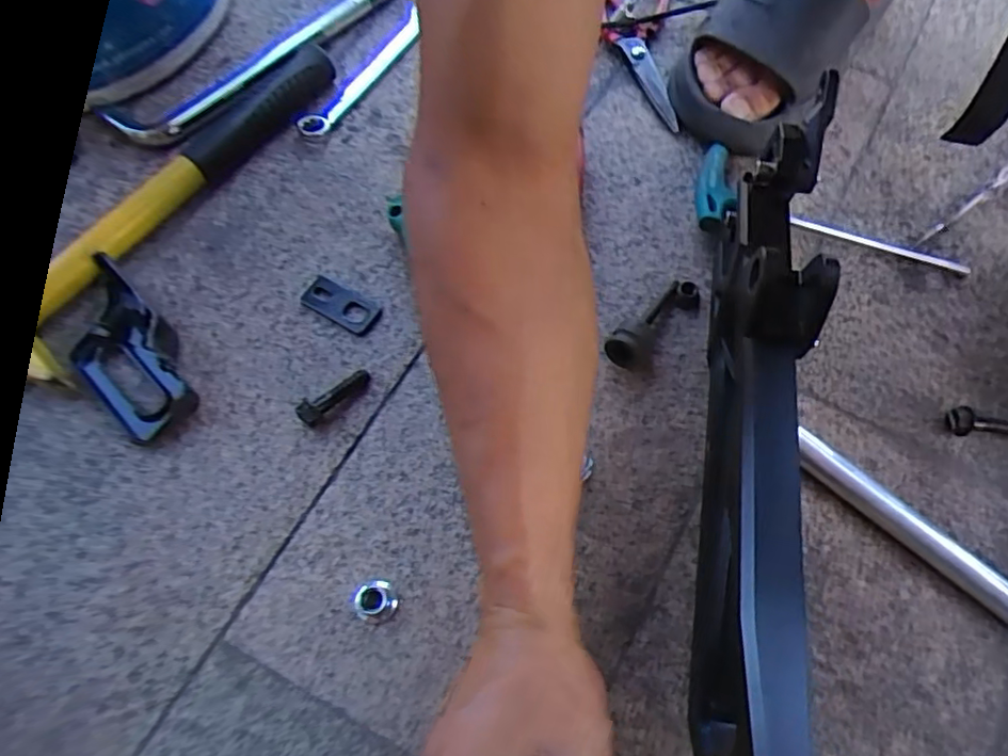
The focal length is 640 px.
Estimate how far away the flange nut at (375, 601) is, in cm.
36.0
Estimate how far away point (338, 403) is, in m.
0.39
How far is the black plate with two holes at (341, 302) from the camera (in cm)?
43.0
